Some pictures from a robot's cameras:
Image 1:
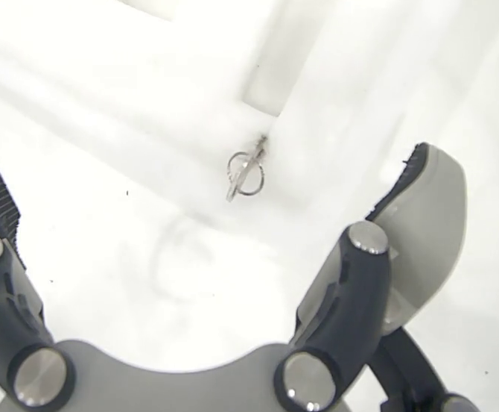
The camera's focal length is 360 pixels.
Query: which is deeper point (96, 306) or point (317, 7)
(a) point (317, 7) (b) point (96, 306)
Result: (b)
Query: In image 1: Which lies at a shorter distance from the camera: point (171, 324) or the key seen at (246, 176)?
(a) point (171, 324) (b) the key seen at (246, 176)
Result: (b)
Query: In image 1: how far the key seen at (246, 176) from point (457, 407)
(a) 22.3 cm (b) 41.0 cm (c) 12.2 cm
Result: (c)
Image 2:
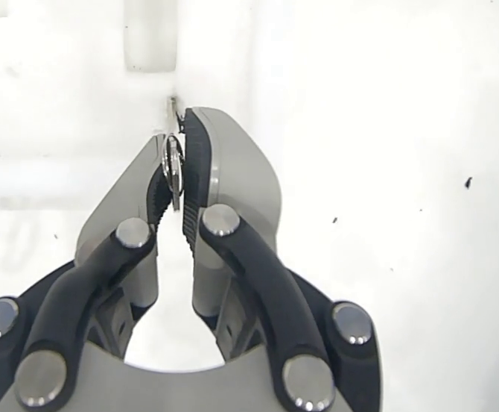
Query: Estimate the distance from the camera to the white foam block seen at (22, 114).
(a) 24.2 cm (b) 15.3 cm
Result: (b)
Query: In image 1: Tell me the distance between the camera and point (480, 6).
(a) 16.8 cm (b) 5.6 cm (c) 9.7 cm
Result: (a)
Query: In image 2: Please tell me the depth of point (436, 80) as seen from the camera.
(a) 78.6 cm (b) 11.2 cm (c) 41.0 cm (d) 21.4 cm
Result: (d)
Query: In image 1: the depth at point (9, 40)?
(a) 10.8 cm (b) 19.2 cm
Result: (b)
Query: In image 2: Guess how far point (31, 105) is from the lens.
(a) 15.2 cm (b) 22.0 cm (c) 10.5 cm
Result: (a)
